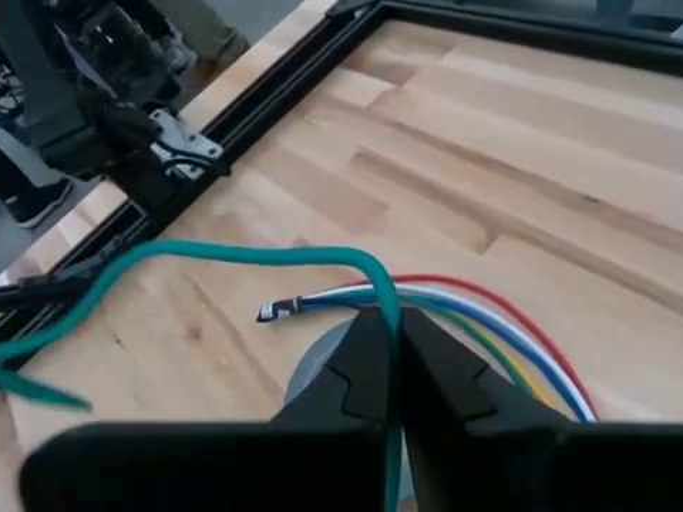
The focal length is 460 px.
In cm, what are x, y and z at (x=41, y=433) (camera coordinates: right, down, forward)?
(-28.1, 16.6, 43.5)

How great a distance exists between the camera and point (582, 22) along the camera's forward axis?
0.440 metres

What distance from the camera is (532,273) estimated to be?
0.337 metres

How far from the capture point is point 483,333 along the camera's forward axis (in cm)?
32.6

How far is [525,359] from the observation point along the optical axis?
306 mm

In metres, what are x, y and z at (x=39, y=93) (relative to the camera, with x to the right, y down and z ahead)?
(-0.272, -0.146, 0.414)

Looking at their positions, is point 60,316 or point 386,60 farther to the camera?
point 386,60

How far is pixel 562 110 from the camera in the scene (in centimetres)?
41.0

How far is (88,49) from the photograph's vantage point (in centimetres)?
209.7

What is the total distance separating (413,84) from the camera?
50.9 cm

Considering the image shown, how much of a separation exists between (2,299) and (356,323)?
1.626 ft

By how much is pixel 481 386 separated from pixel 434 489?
0.067 ft

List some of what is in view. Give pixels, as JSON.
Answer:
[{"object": "green cord", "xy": [252, 256]}]

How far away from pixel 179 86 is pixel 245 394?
2.339 meters

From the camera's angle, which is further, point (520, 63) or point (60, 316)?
point (60, 316)

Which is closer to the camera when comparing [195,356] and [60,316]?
[195,356]

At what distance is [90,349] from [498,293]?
0.402 meters

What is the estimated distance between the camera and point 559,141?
0.392 m
